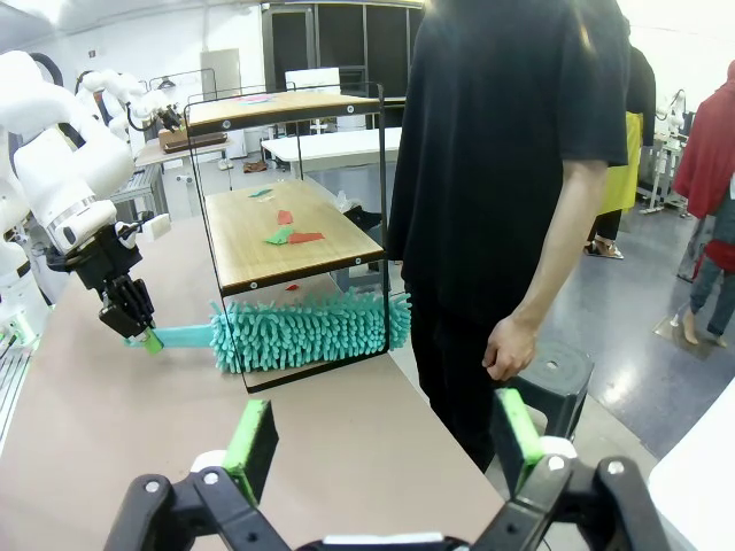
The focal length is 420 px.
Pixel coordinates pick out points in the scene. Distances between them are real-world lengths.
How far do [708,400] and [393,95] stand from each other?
7950mm

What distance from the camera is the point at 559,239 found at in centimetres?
53.3

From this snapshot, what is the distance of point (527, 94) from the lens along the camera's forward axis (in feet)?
1.670

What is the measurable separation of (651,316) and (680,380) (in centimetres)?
55.9

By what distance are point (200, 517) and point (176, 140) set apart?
8.962 ft

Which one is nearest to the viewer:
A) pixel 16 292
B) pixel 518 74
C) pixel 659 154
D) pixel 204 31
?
pixel 518 74

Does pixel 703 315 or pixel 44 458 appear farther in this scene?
pixel 703 315

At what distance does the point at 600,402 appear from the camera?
1483 millimetres

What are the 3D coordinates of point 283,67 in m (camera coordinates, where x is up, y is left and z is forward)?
(3.978, 1.552, 6.671)

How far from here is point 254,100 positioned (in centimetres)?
43.7

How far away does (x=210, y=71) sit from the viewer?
5734mm

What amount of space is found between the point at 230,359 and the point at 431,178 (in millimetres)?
444

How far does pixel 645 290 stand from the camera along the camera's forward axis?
2217 millimetres

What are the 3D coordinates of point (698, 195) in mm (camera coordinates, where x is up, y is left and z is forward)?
(434, -1579, 1494)

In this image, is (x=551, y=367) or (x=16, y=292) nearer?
(x=16, y=292)

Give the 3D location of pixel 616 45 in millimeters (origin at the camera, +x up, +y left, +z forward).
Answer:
(328, -337, 422)

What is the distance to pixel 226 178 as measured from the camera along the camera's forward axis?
16.021ft

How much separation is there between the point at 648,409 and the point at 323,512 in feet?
5.365

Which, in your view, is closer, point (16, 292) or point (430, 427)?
point (430, 427)

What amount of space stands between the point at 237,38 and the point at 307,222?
6.922 meters

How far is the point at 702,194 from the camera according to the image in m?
1.475

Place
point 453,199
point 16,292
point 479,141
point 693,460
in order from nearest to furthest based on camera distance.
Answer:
1. point 693,460
2. point 479,141
3. point 453,199
4. point 16,292

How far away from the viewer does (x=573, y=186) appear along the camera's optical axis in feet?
1.684
